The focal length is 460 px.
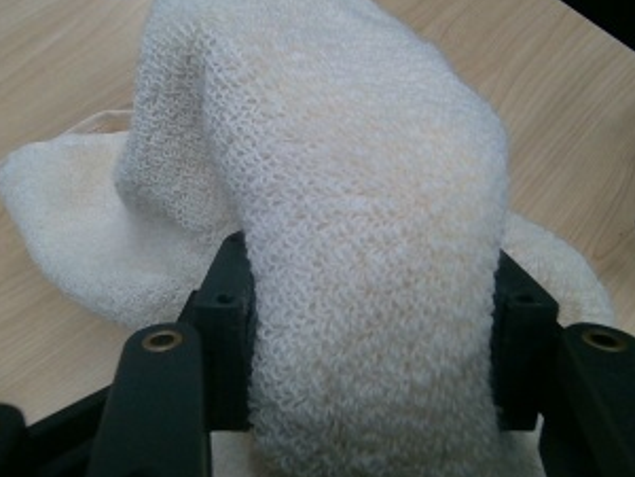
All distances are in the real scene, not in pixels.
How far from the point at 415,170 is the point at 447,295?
0.023m

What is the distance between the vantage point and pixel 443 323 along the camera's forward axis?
0.078m

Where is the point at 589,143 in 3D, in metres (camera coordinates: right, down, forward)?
(0.189, -0.066, 0.322)

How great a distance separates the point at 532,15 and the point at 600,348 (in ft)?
1.222

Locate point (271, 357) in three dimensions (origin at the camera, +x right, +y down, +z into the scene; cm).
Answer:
(-0.8, 2.0, 7.9)

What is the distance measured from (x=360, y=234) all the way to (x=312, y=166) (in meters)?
0.016

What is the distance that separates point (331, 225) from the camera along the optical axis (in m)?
0.081

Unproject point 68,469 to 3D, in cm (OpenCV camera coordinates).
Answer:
(-3.5, 3.2, 6.3)

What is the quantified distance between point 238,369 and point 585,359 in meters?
0.054

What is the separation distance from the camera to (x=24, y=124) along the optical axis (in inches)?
10.88

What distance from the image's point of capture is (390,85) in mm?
91

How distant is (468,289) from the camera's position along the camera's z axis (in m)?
0.080

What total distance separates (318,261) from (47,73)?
296mm

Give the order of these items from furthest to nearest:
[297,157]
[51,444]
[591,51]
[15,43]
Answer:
[591,51], [15,43], [297,157], [51,444]

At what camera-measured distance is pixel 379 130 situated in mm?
86

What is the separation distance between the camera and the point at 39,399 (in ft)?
0.724

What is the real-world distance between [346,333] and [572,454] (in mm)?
38

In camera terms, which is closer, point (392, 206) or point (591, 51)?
point (392, 206)

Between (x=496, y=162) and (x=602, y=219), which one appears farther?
(x=602, y=219)

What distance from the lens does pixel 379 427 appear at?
0.251 ft

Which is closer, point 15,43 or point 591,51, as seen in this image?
point 15,43

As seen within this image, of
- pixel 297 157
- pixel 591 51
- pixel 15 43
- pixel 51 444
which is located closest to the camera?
pixel 51 444

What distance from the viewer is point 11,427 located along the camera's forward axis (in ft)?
0.181
